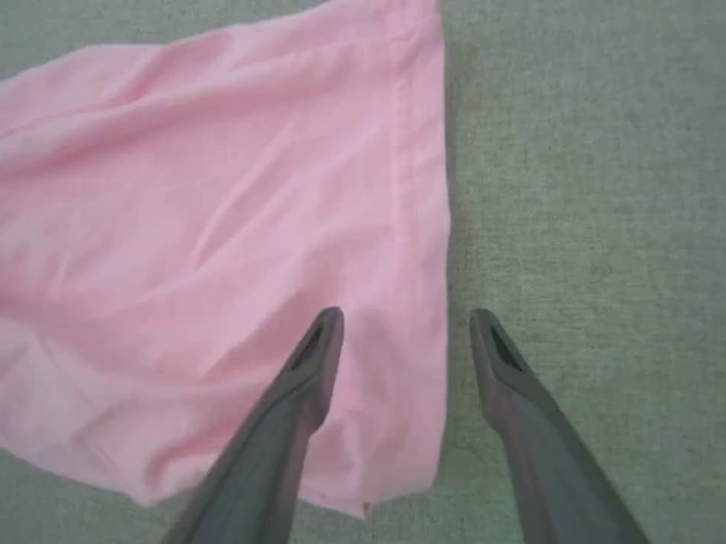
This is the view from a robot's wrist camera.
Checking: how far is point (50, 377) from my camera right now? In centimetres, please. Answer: approximately 14.0 cm
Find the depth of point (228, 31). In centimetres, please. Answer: approximately 15.2 cm
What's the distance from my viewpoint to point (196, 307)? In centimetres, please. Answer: approximately 14.0 cm
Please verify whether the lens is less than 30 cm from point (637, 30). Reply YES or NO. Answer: YES
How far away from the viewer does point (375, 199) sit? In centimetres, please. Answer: approximately 13.3 cm
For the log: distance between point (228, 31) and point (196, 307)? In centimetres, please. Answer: approximately 10.9 cm
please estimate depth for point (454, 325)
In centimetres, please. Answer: approximately 12.0 cm
